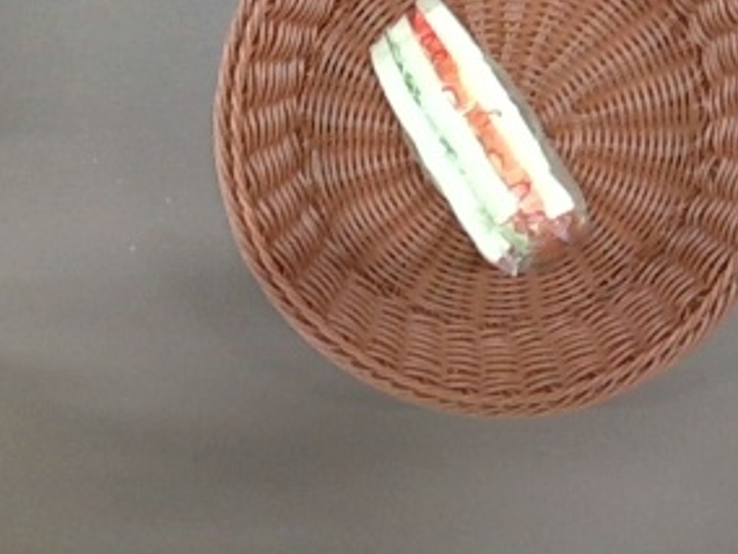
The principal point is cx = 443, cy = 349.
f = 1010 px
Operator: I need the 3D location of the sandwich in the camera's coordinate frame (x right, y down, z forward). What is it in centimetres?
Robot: [1.5, -9.8, 46.4]
